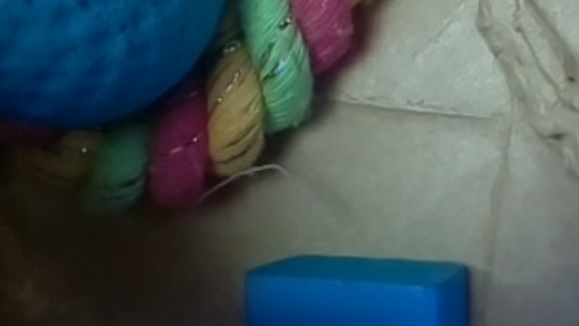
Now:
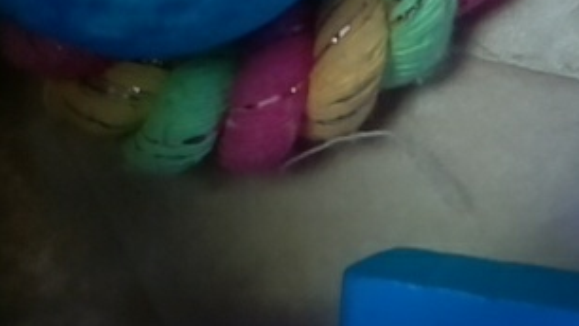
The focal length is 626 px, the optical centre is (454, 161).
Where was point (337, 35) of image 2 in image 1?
[221, 96]
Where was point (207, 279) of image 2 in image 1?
[157, 294]
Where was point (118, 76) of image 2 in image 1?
[69, 141]
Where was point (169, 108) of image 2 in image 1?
[107, 162]
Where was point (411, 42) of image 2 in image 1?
[278, 96]
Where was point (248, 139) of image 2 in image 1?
[166, 179]
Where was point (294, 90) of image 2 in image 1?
[195, 139]
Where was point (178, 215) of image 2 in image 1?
[131, 244]
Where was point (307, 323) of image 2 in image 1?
[236, 322]
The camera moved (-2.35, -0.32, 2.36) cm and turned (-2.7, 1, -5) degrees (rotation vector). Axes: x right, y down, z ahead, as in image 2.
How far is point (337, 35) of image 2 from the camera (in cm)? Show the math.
In image 1: (221, 96)
Lens distortion: small
Without the rotation = (221, 96) rotated by (2.7, -1, 5) degrees = (215, 45)
Shift in x = 215 - 337 = -122 px
Pixels from centre = 215 - 454 = -239 px
Depth = (focal length · move right - pixels from centre · move ahead) / shift = (626 · (-2.35) - (-239) · 2.36) / (-122) = (-1471.1 - (-564.04)) / (-122) = -907.06 / (-122) = 7.4 cm
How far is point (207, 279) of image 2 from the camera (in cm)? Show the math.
In image 1: (157, 294)
Lens distortion: too large to triangulate
Estimated depth ≈ 9.6 cm
